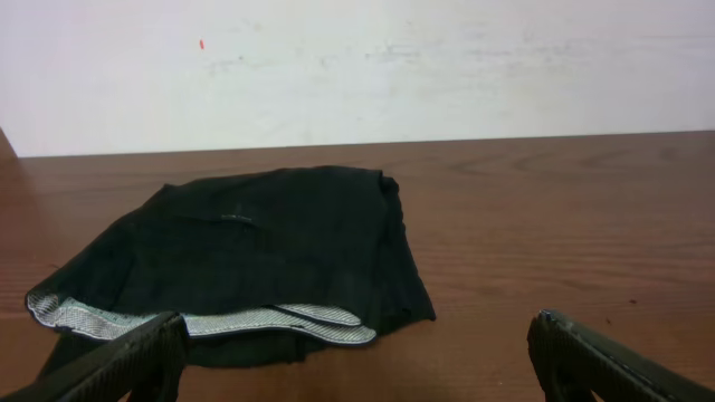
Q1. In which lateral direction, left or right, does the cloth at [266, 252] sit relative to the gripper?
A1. Left

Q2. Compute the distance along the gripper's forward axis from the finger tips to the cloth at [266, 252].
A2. 17.3 cm

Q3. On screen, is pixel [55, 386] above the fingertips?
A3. No

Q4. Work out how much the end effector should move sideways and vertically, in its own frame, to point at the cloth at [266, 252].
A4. Left: 7.5 cm, down: 9.3 cm

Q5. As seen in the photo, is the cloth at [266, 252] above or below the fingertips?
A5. Above

